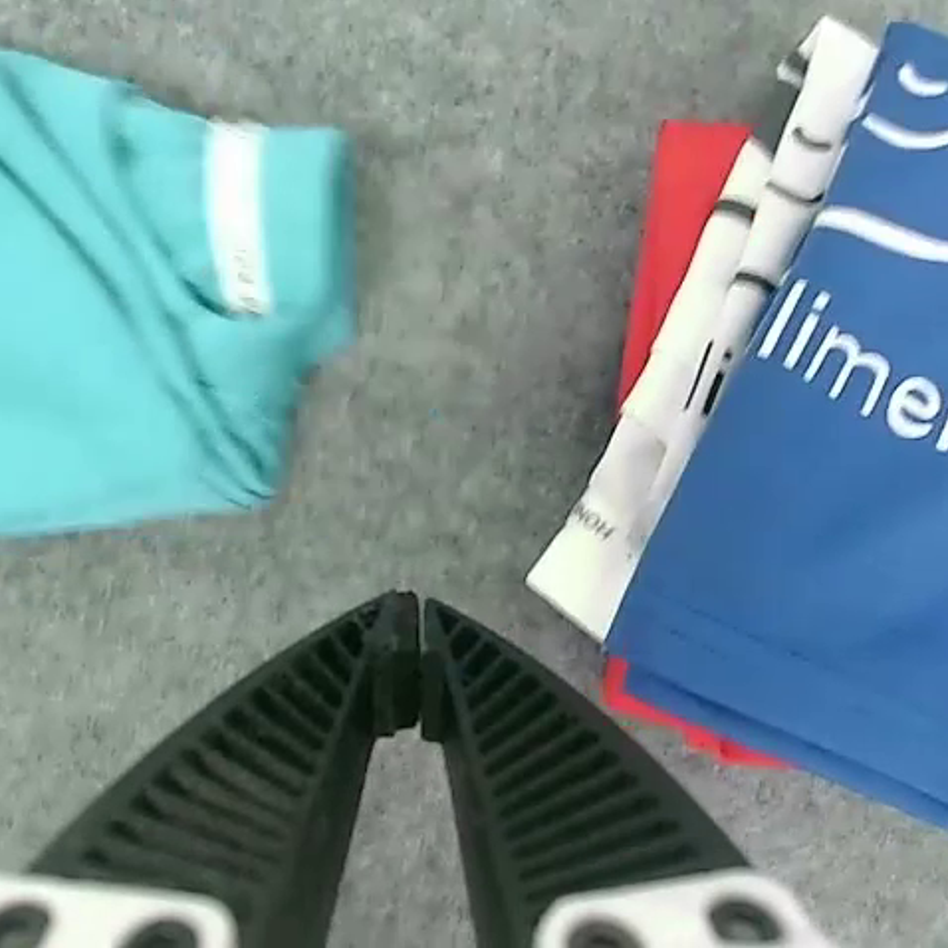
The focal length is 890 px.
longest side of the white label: 4.5 centimeters
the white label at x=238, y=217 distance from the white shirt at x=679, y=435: 11.9 centimeters
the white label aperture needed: 1.3 centimeters
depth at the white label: 21.2 centimeters
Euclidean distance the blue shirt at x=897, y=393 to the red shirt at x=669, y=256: 6.7 centimeters
